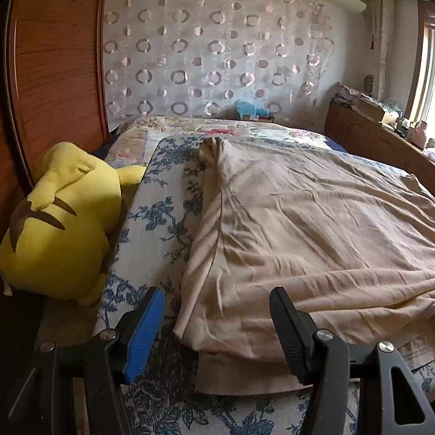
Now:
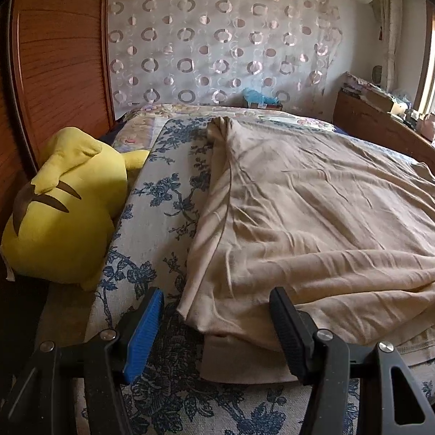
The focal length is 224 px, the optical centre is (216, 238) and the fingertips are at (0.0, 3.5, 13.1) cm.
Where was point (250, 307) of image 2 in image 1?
[239, 327]
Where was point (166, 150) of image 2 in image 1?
[160, 171]
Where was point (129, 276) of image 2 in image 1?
[128, 298]
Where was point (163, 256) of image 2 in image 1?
[159, 280]
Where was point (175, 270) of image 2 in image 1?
[170, 293]
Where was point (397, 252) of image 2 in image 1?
[381, 270]
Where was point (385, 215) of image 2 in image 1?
[371, 232]
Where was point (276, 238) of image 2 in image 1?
[263, 263]
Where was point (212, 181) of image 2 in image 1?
[204, 205]
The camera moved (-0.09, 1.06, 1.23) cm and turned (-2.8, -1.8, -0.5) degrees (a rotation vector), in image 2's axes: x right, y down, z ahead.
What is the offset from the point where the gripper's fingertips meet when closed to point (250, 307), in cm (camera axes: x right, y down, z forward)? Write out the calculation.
Same point in image 1: (239, 327)
Lens distortion: small
With the camera's turn undone = (239, 327) rotated by (2.8, 1.8, 0.5) degrees = (245, 315)
Parallax in y = 315 − 307 = 8 px, too small to triangulate
Estimated depth ≈ 11.6 cm
Right of the camera ≈ 1.8 cm
Down from the camera ≈ 3.8 cm
From the fingertips = (right, down, depth) − fingertips = (1.8, 3.8, 11.6) − (0.0, 3.5, 13.1) = (1.8, 0.3, -1.5) cm
Would the fingertips close on that exact spot? yes
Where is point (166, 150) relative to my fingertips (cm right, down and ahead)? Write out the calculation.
Same point in image 1: (160, 171)
Lens distortion: too large to triangulate
Estimated depth ≈ 25.2 cm
Right of the camera ≈ -6.1 cm
Down from the camera ≈ -10.7 cm
From the fingertips = (right, down, depth) − fingertips = (-6.1, -10.7, 25.2) − (0.0, 3.5, 13.1) = (-6.1, -14.2, 12.1) cm
Would the fingertips close on that exact spot? no
